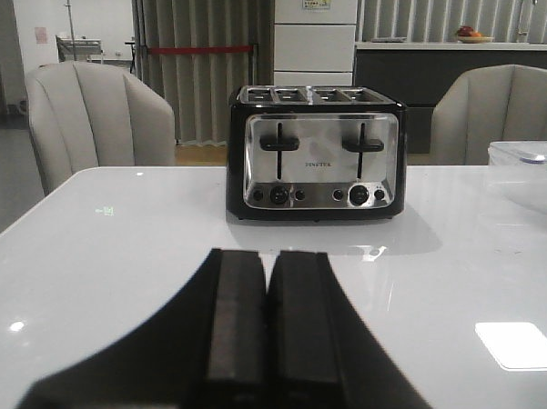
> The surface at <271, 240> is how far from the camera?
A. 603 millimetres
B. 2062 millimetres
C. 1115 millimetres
A.
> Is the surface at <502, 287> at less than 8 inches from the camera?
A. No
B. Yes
A.
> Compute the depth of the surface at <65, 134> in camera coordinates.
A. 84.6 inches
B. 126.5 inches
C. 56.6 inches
C.
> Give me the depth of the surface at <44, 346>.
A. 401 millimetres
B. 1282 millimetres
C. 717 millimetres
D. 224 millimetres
A.
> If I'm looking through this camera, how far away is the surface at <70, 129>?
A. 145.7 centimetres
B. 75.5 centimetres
A.
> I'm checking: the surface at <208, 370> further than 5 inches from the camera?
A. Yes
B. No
B.
